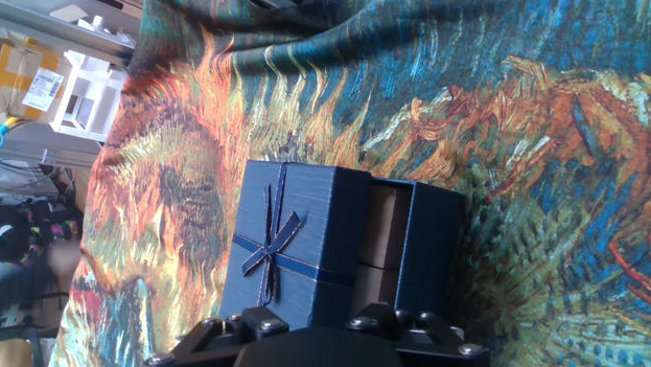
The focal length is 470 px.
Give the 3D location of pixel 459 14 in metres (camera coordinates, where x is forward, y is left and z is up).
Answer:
(0.379, -0.107, 0.136)

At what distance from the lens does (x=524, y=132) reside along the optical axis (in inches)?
13.58

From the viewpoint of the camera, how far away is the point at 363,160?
435 millimetres

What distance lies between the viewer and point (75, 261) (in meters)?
2.718

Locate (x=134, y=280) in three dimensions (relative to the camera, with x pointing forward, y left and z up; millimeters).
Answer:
(667, 268, -136)

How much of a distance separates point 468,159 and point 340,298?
0.146 meters

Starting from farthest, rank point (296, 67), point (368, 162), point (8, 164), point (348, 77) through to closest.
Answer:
1. point (8, 164)
2. point (296, 67)
3. point (348, 77)
4. point (368, 162)

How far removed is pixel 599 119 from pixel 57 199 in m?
3.018

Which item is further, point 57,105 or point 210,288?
point 57,105

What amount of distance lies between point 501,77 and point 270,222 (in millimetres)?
213

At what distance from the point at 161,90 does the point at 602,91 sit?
0.551 m

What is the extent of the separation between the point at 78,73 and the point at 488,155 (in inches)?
60.12

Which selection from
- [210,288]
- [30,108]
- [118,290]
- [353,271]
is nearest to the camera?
[353,271]

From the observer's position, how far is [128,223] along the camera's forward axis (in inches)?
27.56

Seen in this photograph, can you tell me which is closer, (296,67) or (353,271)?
(353,271)

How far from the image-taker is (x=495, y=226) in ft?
1.142

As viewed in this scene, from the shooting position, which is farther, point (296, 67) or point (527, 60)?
point (296, 67)

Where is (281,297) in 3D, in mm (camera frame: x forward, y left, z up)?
(359, 33, -86)

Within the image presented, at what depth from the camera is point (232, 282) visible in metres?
0.424

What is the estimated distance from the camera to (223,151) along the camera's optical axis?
0.574 m

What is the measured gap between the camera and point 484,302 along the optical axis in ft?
1.134

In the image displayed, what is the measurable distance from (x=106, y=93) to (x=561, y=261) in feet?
5.394

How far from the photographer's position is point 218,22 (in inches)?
21.92
